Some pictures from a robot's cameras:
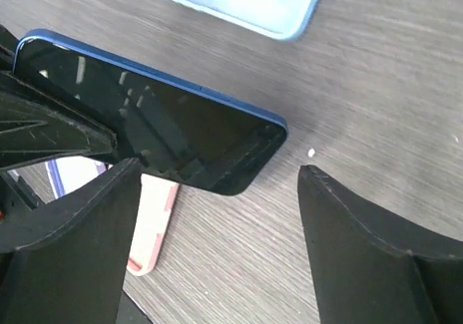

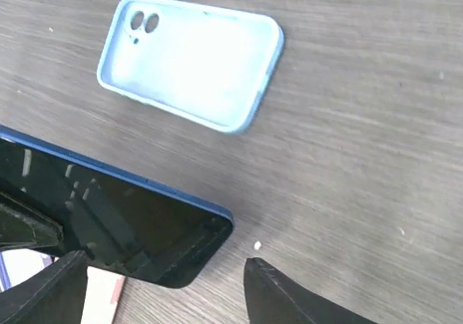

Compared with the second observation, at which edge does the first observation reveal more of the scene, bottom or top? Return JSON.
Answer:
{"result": "bottom"}
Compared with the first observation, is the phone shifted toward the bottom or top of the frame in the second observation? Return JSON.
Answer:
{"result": "bottom"}
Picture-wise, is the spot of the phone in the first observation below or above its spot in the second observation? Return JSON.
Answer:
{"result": "above"}
